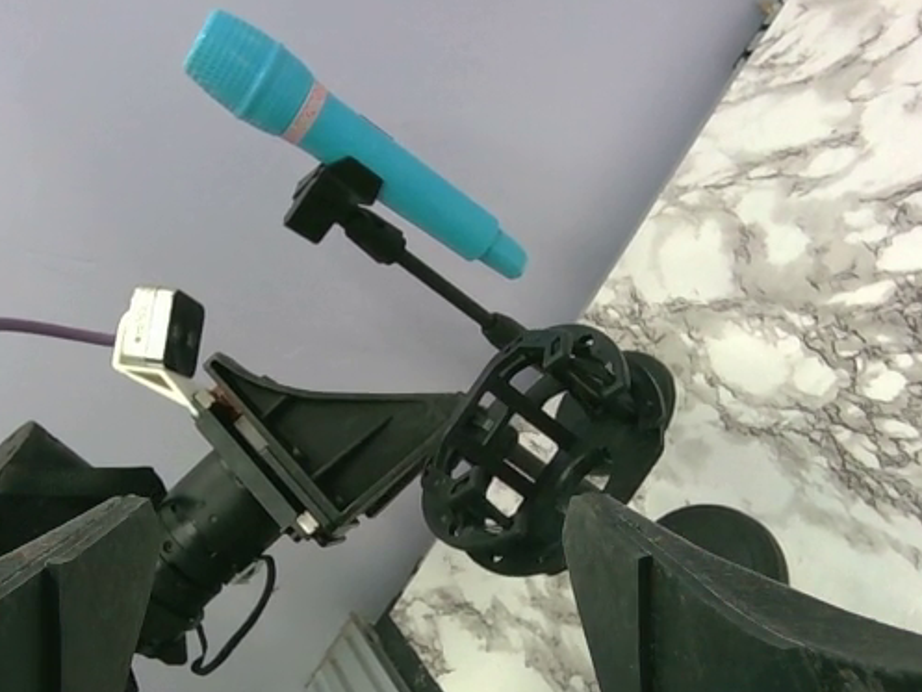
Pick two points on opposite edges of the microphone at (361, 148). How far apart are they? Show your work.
True size ≈ 22.8 cm
Opposite edges: (196, 38), (525, 258)
Size in pixels = √((525 - 196)² + (258 - 38)²) = 396 px
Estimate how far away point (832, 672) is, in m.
0.062
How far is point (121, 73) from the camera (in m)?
0.535
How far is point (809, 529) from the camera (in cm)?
43.3
